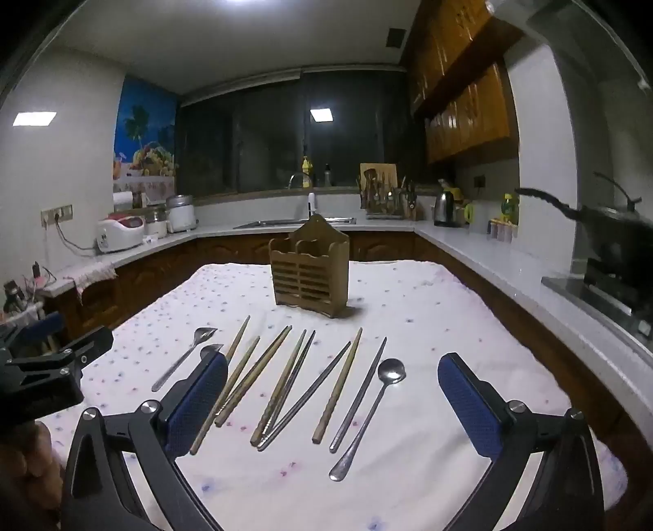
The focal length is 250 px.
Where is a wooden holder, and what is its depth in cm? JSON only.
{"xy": [309, 262], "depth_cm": 46.4}
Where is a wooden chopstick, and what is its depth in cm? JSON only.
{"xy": [259, 432], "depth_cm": 21.8}
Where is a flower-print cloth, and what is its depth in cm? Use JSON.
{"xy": [416, 467], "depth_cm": 17.1}
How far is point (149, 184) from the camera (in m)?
1.71
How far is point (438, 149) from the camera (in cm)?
156.9
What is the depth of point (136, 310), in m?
1.00
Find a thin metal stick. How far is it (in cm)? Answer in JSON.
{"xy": [316, 384], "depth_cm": 29.6}
